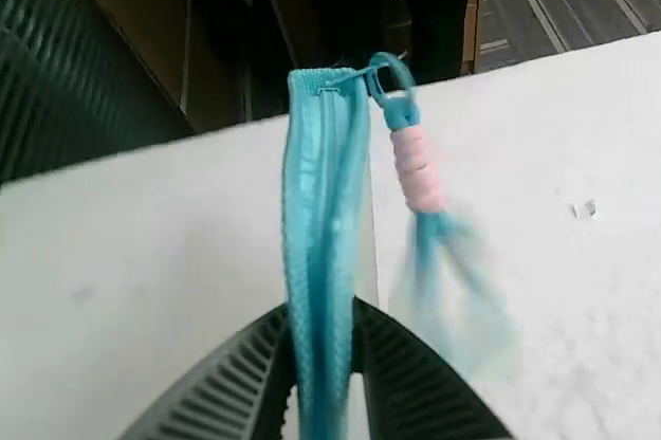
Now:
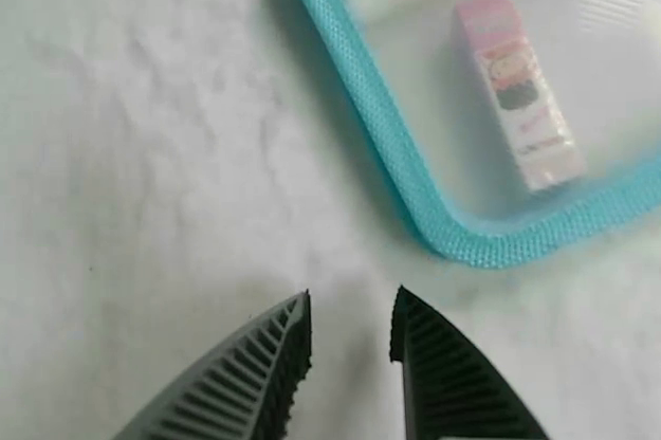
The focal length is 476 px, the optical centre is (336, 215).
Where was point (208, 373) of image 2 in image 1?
on the gripper
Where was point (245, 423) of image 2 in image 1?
on the gripper
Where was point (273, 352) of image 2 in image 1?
on the gripper
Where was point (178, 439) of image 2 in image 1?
on the gripper
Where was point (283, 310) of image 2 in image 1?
on the gripper
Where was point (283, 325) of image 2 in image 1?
on the gripper
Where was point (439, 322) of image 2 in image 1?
on the gripper
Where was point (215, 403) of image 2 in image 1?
on the gripper
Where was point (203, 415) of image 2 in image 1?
on the gripper
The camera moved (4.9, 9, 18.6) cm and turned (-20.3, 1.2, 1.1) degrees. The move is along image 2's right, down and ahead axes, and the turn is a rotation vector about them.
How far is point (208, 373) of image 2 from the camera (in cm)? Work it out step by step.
Same point in image 1: it moves with the camera, so can't triangulate
Estimated depth ≈ 9.7 cm
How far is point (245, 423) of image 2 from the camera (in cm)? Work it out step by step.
Same point in image 1: it moves with the camera, so can't triangulate
Estimated depth ≈ 8.8 cm
